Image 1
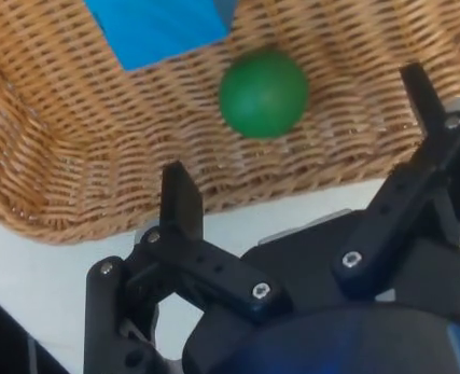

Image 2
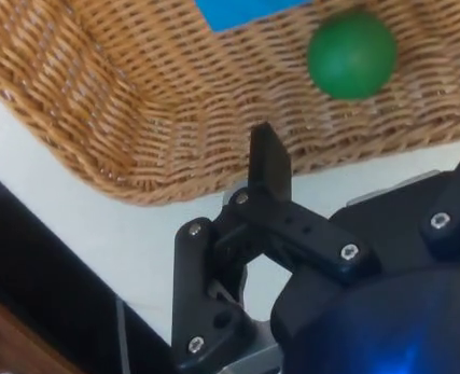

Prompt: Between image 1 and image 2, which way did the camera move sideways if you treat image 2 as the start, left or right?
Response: right

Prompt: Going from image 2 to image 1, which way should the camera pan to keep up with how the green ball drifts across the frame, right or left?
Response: left

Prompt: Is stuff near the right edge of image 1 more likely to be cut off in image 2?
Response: yes

